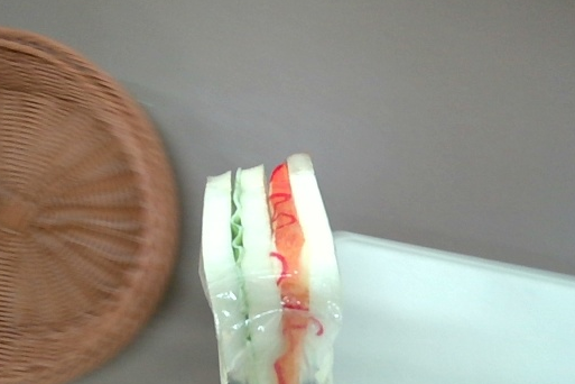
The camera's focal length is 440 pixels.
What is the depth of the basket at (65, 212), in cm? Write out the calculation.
Physical span ≈ 26.8 cm
Opposite edges: (63, 46), (63, 382)
Span in the image = 382 − 46 = 336 px
Depth = focal length × physical span / span in the image = 440 × 26.8 / 336 = 35.1 cm
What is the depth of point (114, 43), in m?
0.393
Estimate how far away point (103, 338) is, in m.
0.360
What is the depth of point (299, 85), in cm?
40.6
